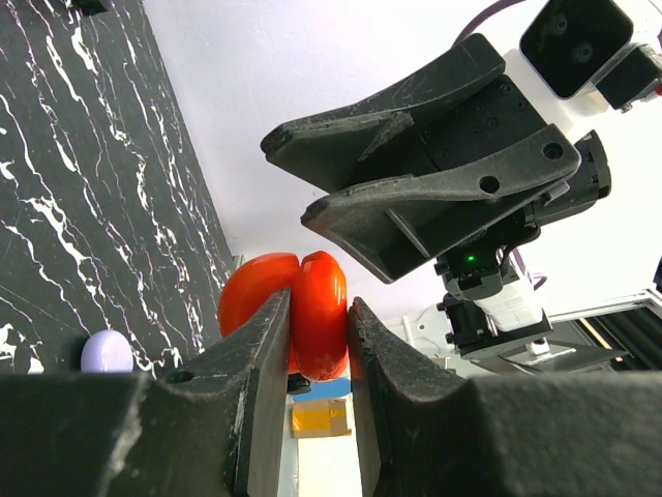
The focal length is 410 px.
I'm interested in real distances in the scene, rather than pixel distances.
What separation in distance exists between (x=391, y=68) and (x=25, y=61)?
51.8 centimetres

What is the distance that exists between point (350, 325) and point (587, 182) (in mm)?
208

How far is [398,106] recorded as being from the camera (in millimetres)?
172

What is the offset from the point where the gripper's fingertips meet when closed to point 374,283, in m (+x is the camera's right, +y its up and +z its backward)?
(0.112, -0.049, -0.719)

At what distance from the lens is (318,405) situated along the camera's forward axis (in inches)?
39.86

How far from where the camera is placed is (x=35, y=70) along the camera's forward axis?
12.25 inches

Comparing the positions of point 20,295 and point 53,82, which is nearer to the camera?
point 20,295

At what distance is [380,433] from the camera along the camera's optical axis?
0.064 metres

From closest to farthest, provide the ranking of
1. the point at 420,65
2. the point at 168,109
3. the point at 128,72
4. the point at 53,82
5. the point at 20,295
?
the point at 20,295
the point at 53,82
the point at 128,72
the point at 168,109
the point at 420,65

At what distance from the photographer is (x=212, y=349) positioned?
9.3cm

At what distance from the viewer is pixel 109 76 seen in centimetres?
42.6

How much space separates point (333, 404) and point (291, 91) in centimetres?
73.3

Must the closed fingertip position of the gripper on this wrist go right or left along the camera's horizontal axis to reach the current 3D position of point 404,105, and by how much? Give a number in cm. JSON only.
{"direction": "right", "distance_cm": 3.7}

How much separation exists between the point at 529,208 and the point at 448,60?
0.128 m

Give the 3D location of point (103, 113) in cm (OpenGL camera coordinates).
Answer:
(-21.9, 13.8, -40.1)

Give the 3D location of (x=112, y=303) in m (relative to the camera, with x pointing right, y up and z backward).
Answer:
(-0.186, -0.046, -0.355)

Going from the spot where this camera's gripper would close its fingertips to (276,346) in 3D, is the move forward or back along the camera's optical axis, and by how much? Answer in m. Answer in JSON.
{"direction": "back", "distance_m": 0.045}

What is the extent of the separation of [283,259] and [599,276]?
1.008 m

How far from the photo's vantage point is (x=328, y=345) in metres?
0.135

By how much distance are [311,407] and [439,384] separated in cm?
101.3

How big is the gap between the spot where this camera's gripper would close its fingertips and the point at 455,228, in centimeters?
8.0

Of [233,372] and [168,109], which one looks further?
[168,109]

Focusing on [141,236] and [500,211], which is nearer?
[500,211]

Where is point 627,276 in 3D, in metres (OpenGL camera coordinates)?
(0.705, -0.060, -0.929)

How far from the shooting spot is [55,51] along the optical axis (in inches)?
13.40

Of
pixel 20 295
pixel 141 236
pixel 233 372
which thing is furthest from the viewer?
pixel 141 236

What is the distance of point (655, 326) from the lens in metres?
2.187
